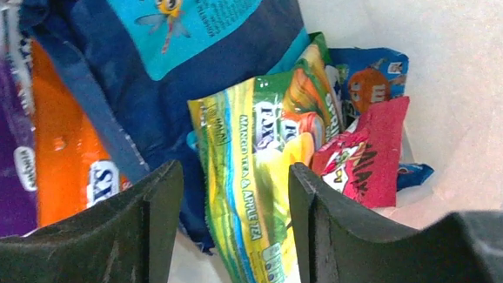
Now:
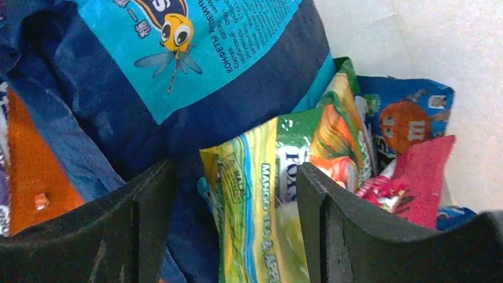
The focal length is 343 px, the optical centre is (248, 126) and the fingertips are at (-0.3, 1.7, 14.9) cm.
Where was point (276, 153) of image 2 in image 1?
[253, 107]
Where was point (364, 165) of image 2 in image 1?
[331, 122]
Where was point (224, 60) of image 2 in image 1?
[207, 26]
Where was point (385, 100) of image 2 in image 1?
[353, 68]
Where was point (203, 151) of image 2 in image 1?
[190, 102]
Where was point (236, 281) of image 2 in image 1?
[219, 214]
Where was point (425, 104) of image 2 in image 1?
[385, 70]
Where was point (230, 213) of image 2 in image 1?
[213, 154]
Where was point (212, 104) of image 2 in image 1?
[198, 63]
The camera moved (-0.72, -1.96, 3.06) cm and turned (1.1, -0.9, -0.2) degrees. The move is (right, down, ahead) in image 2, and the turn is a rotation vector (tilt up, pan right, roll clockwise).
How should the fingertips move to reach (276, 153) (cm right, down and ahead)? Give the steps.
In image 1: (253, 107)
Lens distortion: small
Corrected for the turn = (253, 107) rotated by (-1.1, 0.9, 0.2) degrees = (258, 114)
Disparity in y = 114 - 153 = -39 px
Pixels from centre = 114 - 126 = -12 px
Depth = (focal length * move down - pixels from centre * move ahead) / disparity = (343 * (-1.96) - (-12) * 3.06) / (-39) = (-672.28 - (-36.72)) / (-39) = -635.56 / (-39) = 16.3 cm
Right of the camera = (x - centre x) * depth / focal length = (276 - 248) * 16.3 / 343 = 1.3 cm
Down from the camera = (y - centre y) * depth / focal length = (153 - 126) * 16.3 / 343 = 1.3 cm
From the fingertips = (right, down, depth) - fingertips = (1.3, 1.3, 16.3) - (-0.3, 1.7, 14.9) = (1.6, -0.4, 1.4) cm
If I closed now, would that point be between the fingertips? maybe
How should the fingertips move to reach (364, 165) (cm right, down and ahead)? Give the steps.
In image 1: (331, 122)
Lens distortion: small
Corrected for the turn = (331, 122) rotated by (-1.1, 0.9, 0.2) degrees = (337, 129)
Disparity in y = 129 - 165 = -36 px
Pixels from centre = 129 - 126 = 3 px
Depth = (focal length * move down - pixels from centre * move ahead) / disparity = (343 * (-1.96) - 3 * 3.06) / (-36) = (-672.28 - 9.18) / (-36) = -681.46 / (-36) = 18.9 cm
Right of the camera = (x - centre x) * depth / focal length = (364 - 248) * 18.9 / 343 = 6.4 cm
Down from the camera = (y - centre y) * depth / focal length = (165 - 126) * 18.9 / 343 = 2.1 cm
From the fingertips = (right, down, depth) - fingertips = (6.4, 2.1, 18.9) - (-0.3, 1.7, 14.9) = (6.7, 0.4, 4.0) cm
If I closed now, would that point be between the fingertips? no
